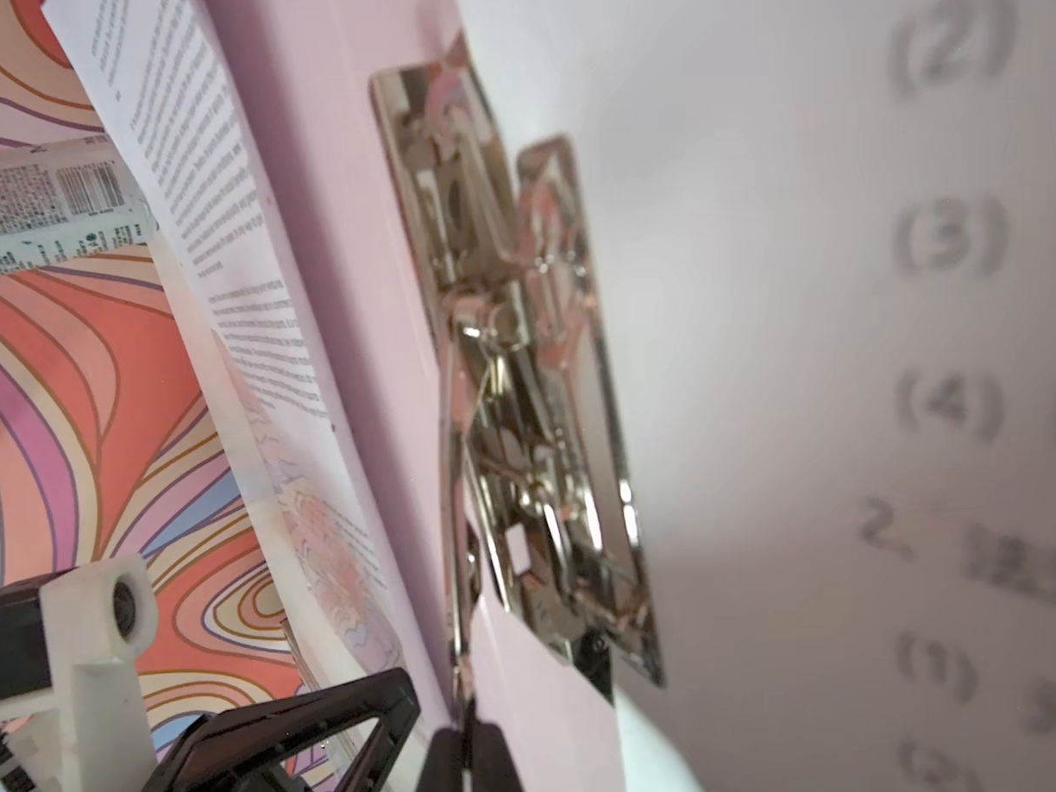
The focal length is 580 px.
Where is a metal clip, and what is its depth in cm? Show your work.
Pixel: (535, 400)
Endpoints: (459, 42), (556, 652)
Size in the image = √((556 − 459)² + (652 − 42)²) = 618 px
Real size ≈ 9.0 cm
Distance from the camera = focal length × real size ÷ size in the image = 580 × 9.0 ÷ 618 = 8.4 cm
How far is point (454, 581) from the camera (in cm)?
11.3
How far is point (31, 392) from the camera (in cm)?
46.8
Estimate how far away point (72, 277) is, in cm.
46.7
